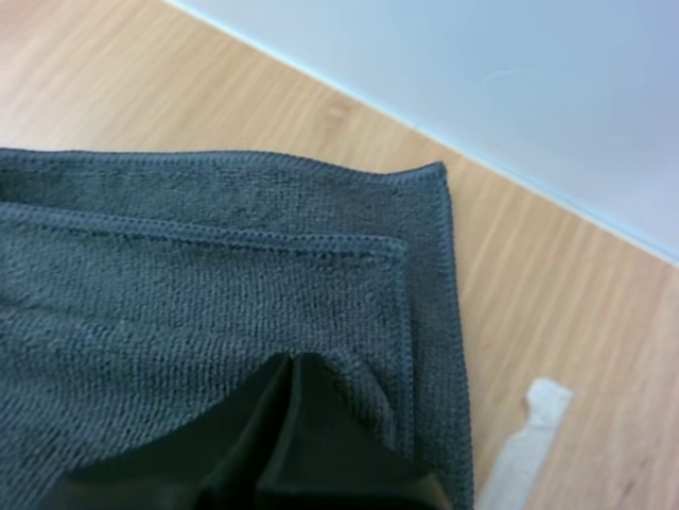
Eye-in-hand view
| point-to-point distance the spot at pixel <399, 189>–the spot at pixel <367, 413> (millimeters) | 70 |
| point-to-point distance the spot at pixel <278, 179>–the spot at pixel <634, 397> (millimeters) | 127 |
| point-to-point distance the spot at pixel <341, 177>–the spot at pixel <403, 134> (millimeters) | 33 |
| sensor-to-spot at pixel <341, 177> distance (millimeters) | 133 |
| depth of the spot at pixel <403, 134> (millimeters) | 148 |
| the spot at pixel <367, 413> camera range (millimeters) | 109 |
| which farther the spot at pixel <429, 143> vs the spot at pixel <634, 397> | spot at pixel <429, 143> |
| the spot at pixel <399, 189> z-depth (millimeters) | 135 |
